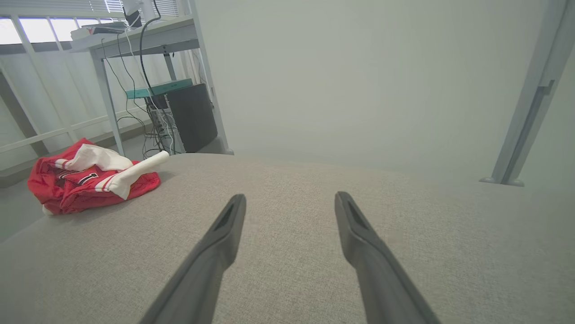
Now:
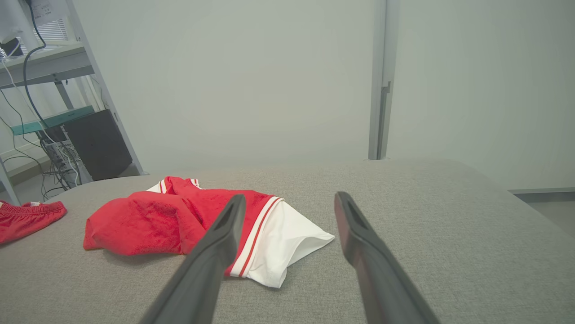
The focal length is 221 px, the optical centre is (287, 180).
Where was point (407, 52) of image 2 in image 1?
out of view
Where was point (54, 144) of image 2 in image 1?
[157, 110]
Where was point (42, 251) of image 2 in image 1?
[135, 223]
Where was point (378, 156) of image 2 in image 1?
[505, 177]
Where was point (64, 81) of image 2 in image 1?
[172, 53]
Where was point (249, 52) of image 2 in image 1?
[363, 29]
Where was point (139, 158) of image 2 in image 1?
[227, 134]
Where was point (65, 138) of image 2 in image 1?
[167, 106]
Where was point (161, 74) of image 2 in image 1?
[260, 51]
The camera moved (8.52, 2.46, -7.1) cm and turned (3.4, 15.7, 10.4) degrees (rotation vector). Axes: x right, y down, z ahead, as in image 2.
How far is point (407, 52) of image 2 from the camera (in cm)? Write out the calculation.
Same point in image 1: out of view, so can't triangulate
Depth by eye ≈ 65.3 cm
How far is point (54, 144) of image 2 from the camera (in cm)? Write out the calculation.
Same point in image 1: (157, 110)
Lens distortion: too large to triangulate
Depth by eye ≈ 128.9 cm
